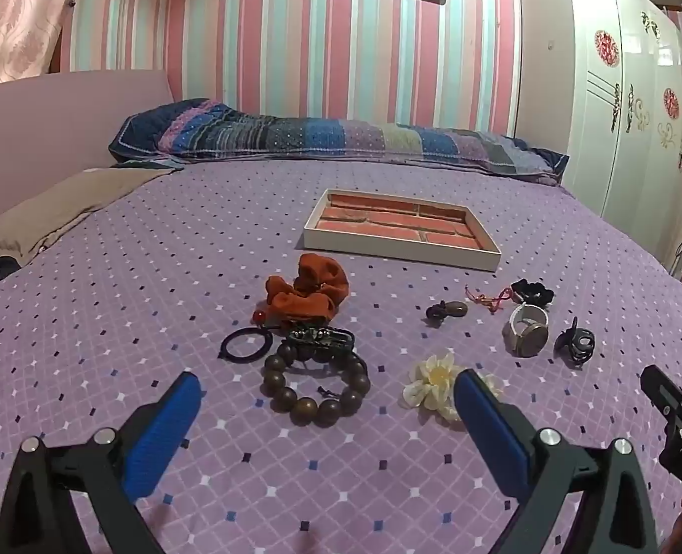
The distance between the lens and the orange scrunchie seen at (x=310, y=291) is 34.3 cm.
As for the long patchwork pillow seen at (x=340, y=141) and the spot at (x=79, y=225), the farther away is the long patchwork pillow seen at (x=340, y=141).
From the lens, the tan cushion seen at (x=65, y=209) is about 58.8 cm away.
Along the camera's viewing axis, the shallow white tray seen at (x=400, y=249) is 48.0 cm out.
